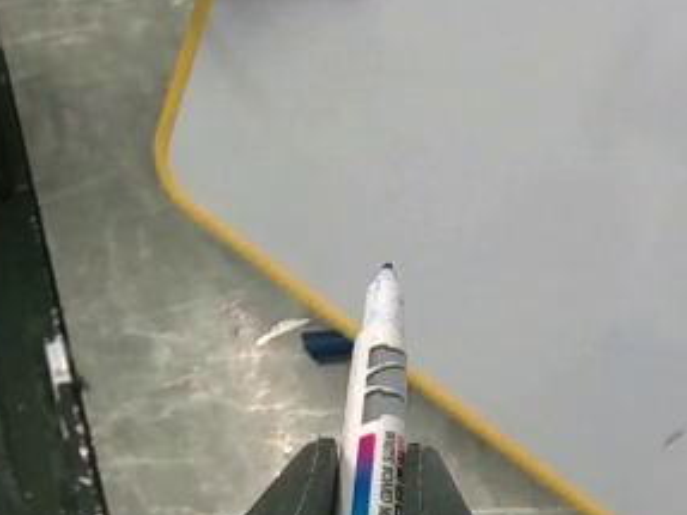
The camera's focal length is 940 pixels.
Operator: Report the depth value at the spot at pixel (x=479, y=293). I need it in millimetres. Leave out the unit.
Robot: 357
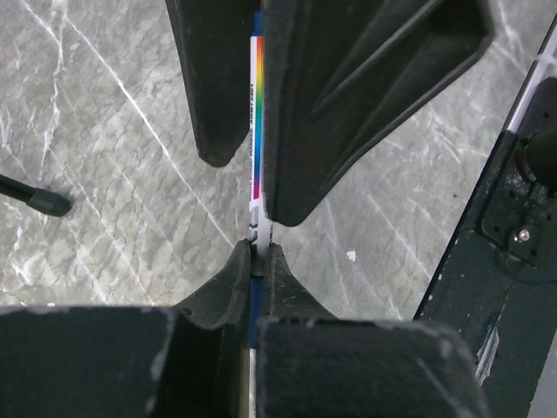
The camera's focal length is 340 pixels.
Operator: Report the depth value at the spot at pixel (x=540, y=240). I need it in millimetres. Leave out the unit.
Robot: 312
